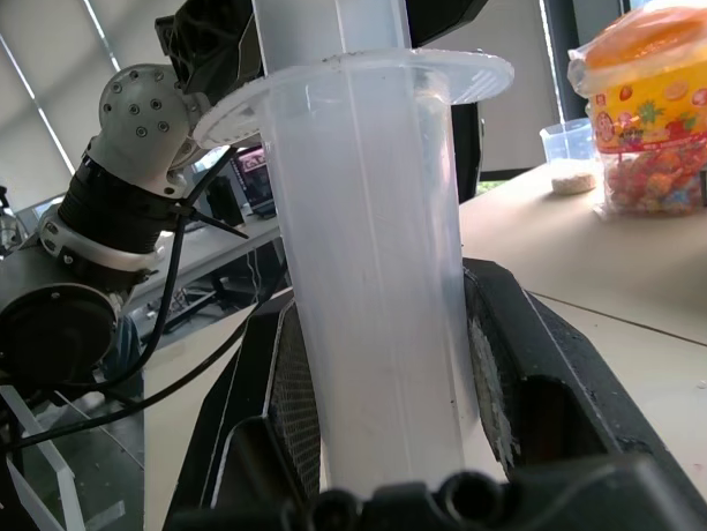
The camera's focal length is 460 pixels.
Prompt: quick q: the spot at (x=457, y=330) under 120 mm from the cam?
A) Yes
B) No
Response: A

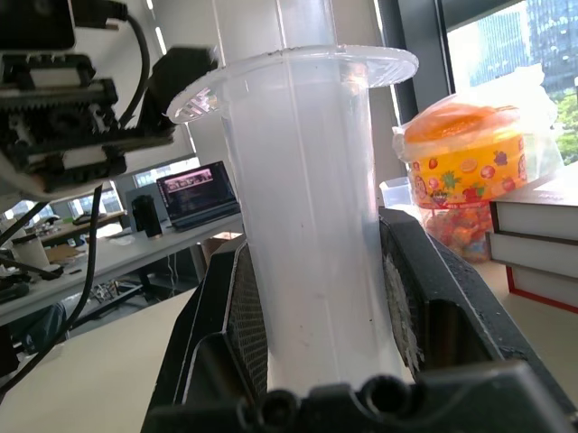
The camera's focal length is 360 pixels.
Prompt: quick q: the spot at (x=318, y=195) under 110 mm from the cam?
A) Yes
B) No
Response: A

